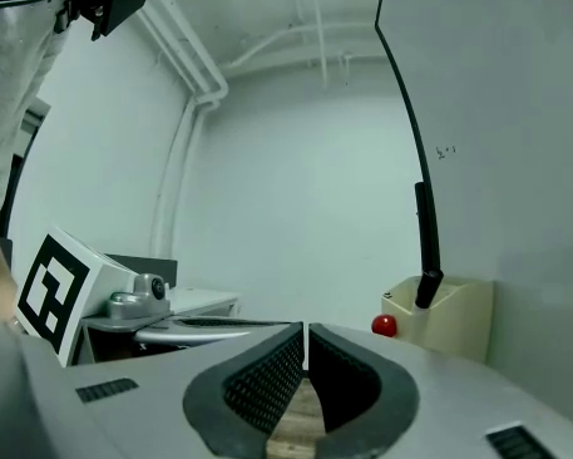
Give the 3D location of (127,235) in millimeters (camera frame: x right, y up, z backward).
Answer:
(-1336, -54, -1352)

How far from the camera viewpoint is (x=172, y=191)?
1.76 m

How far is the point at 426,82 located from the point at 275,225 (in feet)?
5.13

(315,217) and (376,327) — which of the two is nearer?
(376,327)

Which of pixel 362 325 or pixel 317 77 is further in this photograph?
pixel 317 77

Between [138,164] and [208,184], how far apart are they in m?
0.74

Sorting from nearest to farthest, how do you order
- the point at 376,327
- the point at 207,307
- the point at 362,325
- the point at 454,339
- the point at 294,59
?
1. the point at 454,339
2. the point at 376,327
3. the point at 207,307
4. the point at 362,325
5. the point at 294,59

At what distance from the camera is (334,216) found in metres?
1.62

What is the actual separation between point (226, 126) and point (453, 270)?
8.072 ft

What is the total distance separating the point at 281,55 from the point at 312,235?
2076 millimetres

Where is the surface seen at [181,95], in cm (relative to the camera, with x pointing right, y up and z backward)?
(-119.6, 146.7, -171.2)

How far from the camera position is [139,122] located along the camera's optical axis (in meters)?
1.33

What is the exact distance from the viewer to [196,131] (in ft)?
6.37

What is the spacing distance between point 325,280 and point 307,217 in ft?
1.87

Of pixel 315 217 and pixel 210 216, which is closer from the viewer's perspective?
pixel 315 217

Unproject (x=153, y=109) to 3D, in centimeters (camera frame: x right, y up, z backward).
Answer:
(-128.7, 112.4, -143.6)

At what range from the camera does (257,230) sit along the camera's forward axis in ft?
5.82

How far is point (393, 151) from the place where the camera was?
1560 millimetres

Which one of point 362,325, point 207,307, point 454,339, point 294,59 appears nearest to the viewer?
point 454,339

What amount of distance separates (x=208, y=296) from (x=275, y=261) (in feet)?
2.13

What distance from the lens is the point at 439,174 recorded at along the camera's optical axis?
24.2 cm

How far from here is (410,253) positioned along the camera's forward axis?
141.0 cm

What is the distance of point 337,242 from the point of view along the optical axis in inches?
62.24
